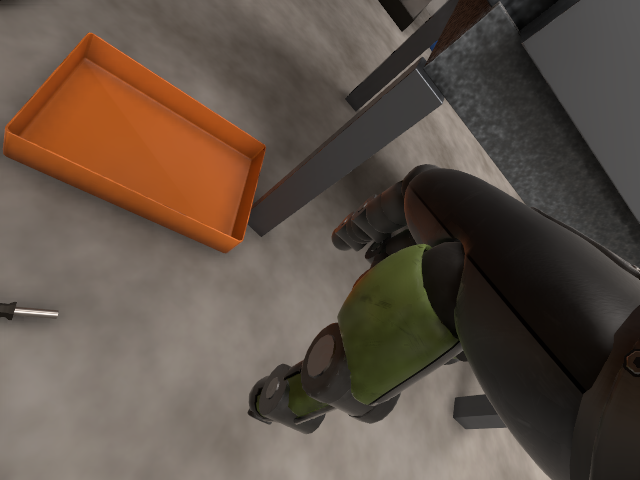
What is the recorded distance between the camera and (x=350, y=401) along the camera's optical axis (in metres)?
0.101

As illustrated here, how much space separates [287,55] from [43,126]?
0.725 metres

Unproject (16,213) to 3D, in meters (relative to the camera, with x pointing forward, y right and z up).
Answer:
(0.485, -0.406, 0.035)

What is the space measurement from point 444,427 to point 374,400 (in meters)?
0.928

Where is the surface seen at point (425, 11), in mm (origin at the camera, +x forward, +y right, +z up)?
(2387, 694, 1503)

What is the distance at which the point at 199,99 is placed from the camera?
30.69 inches

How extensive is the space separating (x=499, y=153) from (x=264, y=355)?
491 mm

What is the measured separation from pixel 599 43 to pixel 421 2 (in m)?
1.749

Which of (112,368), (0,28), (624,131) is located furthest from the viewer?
(0,28)

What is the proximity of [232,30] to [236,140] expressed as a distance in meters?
0.392

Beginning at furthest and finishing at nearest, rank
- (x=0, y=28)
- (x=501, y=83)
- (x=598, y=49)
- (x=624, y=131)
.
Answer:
(x=0, y=28) > (x=501, y=83) > (x=624, y=131) > (x=598, y=49)

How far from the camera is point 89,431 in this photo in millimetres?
446

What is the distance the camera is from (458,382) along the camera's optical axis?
3.251 feet

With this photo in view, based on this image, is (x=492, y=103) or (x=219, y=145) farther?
(x=219, y=145)

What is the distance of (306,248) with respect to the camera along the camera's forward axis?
32.01 inches

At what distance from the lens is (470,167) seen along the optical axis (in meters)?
1.752

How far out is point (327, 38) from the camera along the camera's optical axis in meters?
1.294

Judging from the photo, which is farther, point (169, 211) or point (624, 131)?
point (169, 211)

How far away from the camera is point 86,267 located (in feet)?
1.686

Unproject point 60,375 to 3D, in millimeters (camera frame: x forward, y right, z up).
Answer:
(449, -321, -168)

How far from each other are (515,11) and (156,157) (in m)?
0.578

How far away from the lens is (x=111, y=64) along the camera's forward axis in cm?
64.3

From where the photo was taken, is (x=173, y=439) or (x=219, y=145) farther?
(x=219, y=145)
